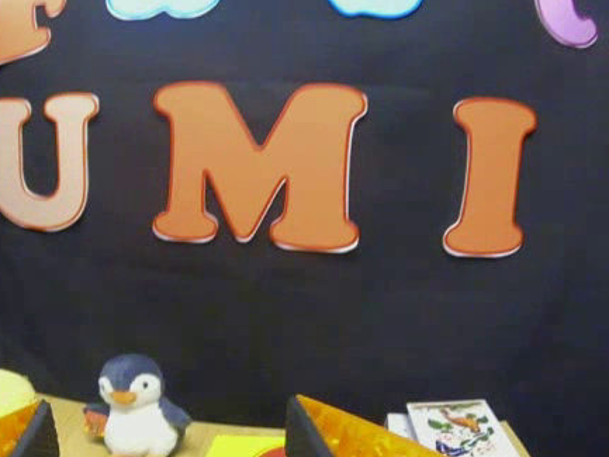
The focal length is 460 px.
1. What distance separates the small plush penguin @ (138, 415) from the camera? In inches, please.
24 inches.
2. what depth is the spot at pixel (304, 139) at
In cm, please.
It's 76 centimetres away.
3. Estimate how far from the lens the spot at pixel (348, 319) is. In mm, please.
Around 791 millimetres.
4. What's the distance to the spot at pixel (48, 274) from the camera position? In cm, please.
85 centimetres, roughly.
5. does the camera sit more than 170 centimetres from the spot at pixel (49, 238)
No
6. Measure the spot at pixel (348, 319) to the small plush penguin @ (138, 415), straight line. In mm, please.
Around 390 millimetres, point to point.
